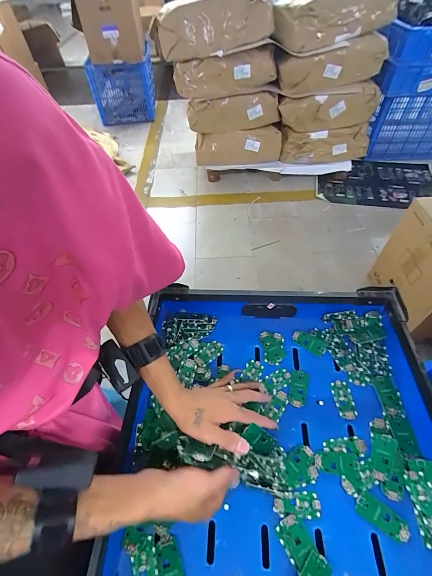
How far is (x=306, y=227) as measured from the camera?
4.944ft

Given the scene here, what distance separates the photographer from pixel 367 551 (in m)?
0.357

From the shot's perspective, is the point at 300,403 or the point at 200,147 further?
the point at 200,147

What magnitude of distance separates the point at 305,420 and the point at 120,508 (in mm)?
311

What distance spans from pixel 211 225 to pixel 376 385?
4.089ft

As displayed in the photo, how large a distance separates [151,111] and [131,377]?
106.50 inches

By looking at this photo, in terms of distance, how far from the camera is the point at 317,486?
0.400m

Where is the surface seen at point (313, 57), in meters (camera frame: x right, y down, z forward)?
(0.480, -1.129, 1.398)

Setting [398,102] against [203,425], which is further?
[398,102]

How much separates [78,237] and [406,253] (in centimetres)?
112.2

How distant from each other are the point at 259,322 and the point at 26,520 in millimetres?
438

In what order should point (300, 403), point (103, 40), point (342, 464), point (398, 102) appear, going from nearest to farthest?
point (342, 464) < point (300, 403) < point (398, 102) < point (103, 40)

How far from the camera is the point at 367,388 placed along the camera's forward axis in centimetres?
47.8

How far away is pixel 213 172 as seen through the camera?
5.893 ft

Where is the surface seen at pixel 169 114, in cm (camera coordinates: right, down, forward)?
(-41.8, -153.6, 250.1)

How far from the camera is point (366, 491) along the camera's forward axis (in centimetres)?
39.2

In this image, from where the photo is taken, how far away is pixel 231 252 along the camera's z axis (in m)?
1.396

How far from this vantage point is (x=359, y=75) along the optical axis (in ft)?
5.053

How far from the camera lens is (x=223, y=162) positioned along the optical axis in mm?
1718

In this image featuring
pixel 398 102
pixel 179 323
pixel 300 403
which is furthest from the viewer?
pixel 398 102

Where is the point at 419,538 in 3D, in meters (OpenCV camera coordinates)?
(0.269, 0.333, 0.356)

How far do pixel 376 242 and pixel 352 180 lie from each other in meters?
0.669
